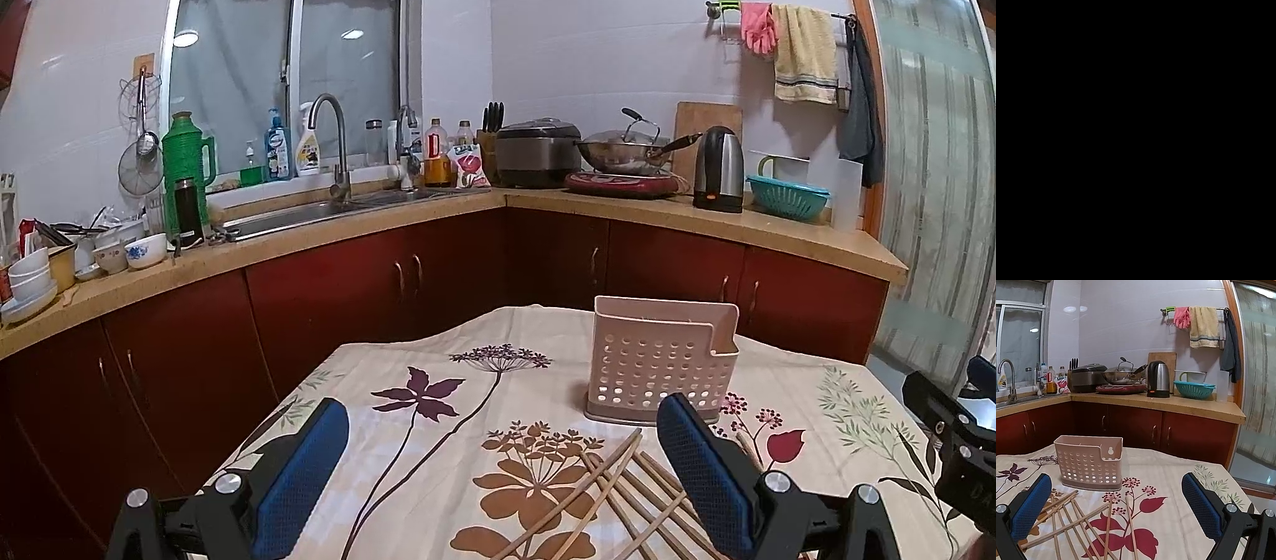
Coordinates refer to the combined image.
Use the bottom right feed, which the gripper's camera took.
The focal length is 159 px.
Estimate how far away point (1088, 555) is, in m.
0.234
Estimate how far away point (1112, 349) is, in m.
1.481
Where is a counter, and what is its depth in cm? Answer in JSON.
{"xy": [1142, 401], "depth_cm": 81.3}
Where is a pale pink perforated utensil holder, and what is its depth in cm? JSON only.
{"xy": [1088, 464], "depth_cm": 41.3}
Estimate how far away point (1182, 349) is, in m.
1.090
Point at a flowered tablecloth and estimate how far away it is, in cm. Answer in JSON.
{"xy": [1168, 470], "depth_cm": 53.0}
